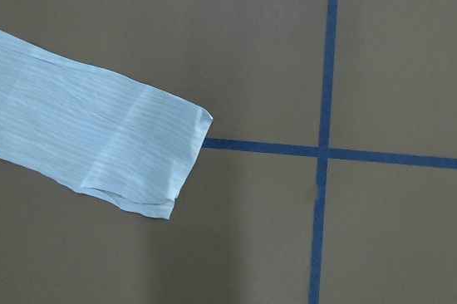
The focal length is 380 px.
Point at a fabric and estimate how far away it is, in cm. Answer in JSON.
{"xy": [117, 139], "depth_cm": 37.7}
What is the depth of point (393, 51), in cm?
37.2
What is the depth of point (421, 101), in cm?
36.7
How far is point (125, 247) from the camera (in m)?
0.37
